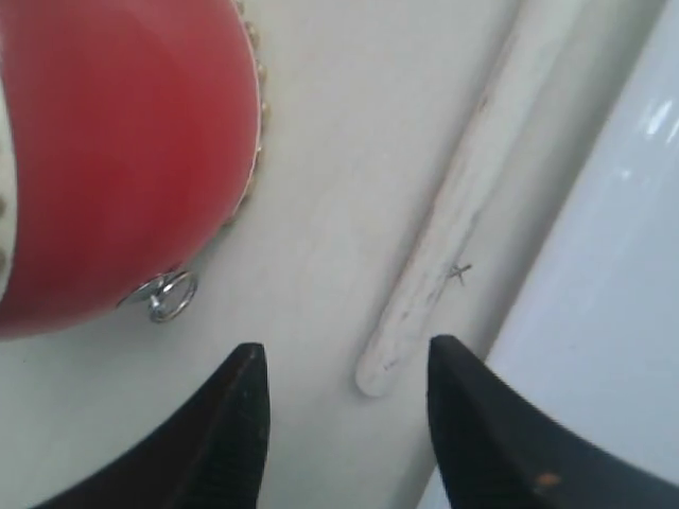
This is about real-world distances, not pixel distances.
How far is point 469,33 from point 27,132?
0.363 ft

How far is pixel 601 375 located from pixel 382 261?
0.073m

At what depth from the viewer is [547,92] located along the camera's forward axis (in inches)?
5.51

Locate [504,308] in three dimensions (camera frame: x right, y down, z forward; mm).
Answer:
(51, 22, 161)

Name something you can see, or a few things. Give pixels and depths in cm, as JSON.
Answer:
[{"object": "drum", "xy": [107, 159], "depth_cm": 10.9}, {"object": "tray", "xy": [621, 319], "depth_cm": 14.6}, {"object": "drumstick", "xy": [446, 234], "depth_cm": 16.1}]

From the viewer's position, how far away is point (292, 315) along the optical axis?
20.1 cm

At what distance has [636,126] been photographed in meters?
0.131

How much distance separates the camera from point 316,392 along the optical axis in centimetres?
20.6

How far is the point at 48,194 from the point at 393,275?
108mm

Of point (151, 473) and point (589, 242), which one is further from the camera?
point (589, 242)

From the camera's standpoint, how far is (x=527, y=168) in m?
0.147

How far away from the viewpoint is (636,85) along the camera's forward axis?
128mm

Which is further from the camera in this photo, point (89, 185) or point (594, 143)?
point (594, 143)

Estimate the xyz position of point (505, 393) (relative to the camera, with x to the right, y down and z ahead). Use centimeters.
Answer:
(2.9, 2.7, 9.0)

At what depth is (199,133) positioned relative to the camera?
0.131m

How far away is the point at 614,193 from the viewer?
13.7 centimetres

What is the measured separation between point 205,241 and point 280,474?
12.2cm

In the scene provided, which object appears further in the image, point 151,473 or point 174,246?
point 174,246
